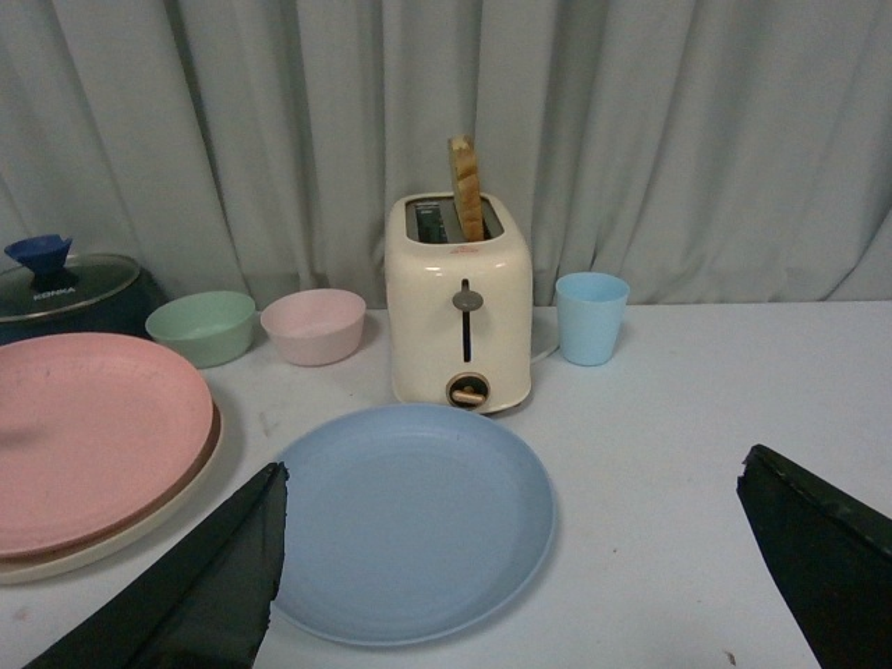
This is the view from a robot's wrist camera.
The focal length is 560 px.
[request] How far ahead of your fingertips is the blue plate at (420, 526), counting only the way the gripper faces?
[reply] Approx. 8.3 inches.
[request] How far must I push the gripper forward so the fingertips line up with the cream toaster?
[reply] Approx. 12.9 inches.
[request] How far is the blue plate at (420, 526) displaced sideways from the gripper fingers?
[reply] Left by 1.1 inches.
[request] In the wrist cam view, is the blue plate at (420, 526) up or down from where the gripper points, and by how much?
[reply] Down by 10.0 inches.
